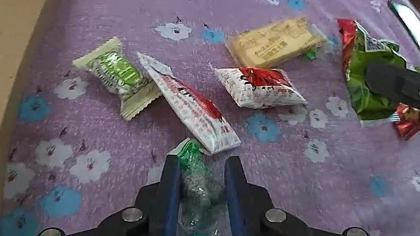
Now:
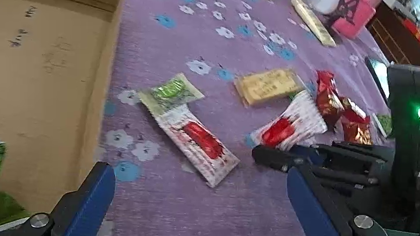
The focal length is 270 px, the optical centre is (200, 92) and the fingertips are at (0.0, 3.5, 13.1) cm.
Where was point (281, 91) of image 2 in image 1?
[293, 48]
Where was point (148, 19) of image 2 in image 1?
out of view
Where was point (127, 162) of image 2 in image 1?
[63, 186]
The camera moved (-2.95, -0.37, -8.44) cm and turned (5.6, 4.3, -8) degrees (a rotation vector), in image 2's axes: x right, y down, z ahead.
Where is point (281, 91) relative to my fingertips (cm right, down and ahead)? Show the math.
Same point in image 1: (293, 48)
Lens distortion: small
Without the rotation = (293, 48) rotated by (-5.6, -4.3, 8) degrees = (273, 87)
Disparity in x = 273 - 281 = -8 px, too small to triangulate
Depth by eye ≈ 29.4 cm
Right of the camera ≈ 9.1 cm
Down from the camera ≈ -0.2 cm
From the fingertips = (right, down, depth) - fingertips = (9.1, -0.2, 29.4) - (0.0, 3.5, 13.1) = (9.1, -3.7, 16.3) cm
Between the fingers? no
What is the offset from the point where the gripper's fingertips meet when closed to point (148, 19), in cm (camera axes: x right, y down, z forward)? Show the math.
Same point in image 1: out of view, so can't triangulate
Depth by eye ≈ 32.2 cm
Right of the camera ≈ -6.5 cm
Down from the camera ≈ -9.2 cm
From the fingertips = (right, down, depth) - fingertips = (-6.5, -9.2, 32.2) - (0.0, 3.5, 13.1) = (-6.5, -12.7, 19.1) cm
Between the fingers? no
